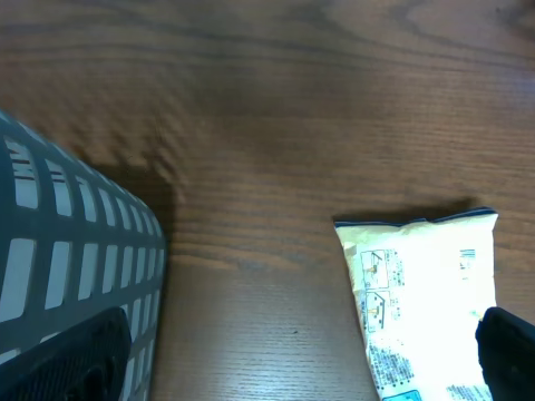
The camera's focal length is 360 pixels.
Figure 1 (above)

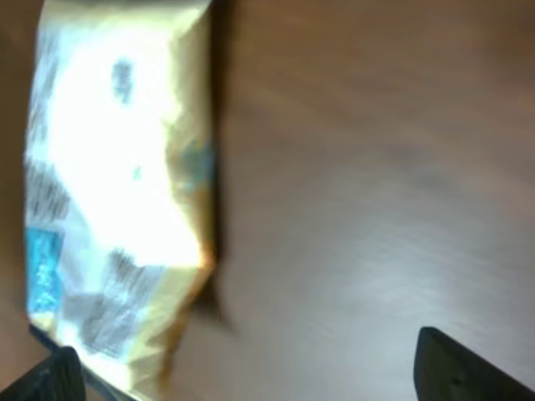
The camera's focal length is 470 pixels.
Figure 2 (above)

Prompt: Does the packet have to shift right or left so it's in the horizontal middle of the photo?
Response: right

